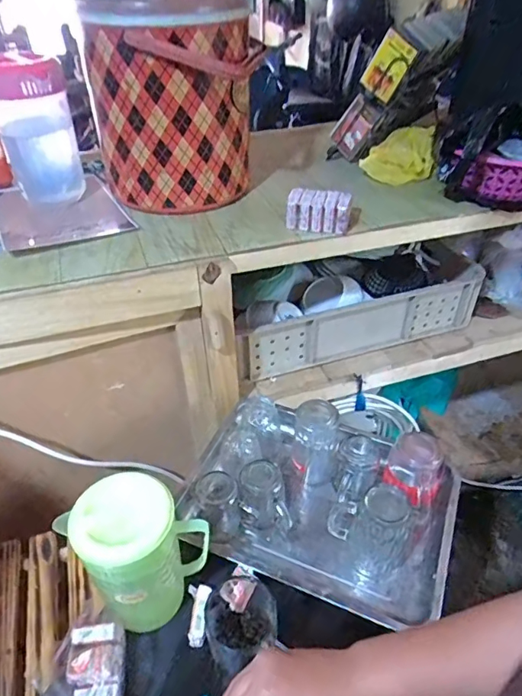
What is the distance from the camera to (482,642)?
0.396m

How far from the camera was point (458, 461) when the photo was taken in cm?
147.2

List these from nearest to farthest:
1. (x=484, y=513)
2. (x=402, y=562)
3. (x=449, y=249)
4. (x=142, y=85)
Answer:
(x=402, y=562) < (x=142, y=85) < (x=449, y=249) < (x=484, y=513)

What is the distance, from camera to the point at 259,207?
905mm

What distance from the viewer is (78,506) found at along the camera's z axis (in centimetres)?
53.9

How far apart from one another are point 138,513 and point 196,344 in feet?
1.279

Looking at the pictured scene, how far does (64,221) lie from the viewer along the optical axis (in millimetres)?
876

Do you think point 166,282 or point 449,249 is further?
point 449,249

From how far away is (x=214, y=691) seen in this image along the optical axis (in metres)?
0.585

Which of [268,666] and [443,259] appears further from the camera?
[443,259]

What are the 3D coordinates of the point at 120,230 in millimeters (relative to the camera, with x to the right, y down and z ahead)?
(-234, -196, 831)

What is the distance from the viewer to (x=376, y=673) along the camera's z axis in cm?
39.8

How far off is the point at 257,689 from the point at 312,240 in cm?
61.4

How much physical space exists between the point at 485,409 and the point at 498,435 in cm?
8.9

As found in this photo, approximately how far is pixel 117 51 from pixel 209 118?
6.34 inches

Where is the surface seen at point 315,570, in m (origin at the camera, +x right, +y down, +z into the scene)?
(0.076, 0.311, 0.694)

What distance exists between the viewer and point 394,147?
0.960m

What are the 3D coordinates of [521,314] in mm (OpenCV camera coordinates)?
(611, -80, 1165)

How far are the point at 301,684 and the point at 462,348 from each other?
872mm

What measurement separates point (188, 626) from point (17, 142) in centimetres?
79.2

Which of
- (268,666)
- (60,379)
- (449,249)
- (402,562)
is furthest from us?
(449,249)

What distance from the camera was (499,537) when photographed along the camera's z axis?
1.471 metres

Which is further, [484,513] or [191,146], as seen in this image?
[484,513]
